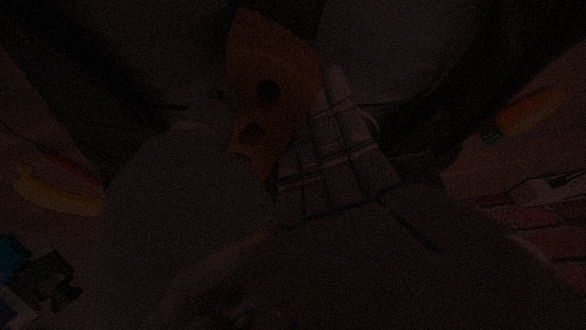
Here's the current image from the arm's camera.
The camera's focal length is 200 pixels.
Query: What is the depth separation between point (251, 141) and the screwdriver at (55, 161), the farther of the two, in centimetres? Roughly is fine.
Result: ~19 centimetres
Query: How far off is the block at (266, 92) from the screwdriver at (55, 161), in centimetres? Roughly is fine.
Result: ~42 centimetres
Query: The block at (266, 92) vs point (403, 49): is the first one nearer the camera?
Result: yes
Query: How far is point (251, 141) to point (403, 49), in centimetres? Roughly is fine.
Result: ~13 centimetres
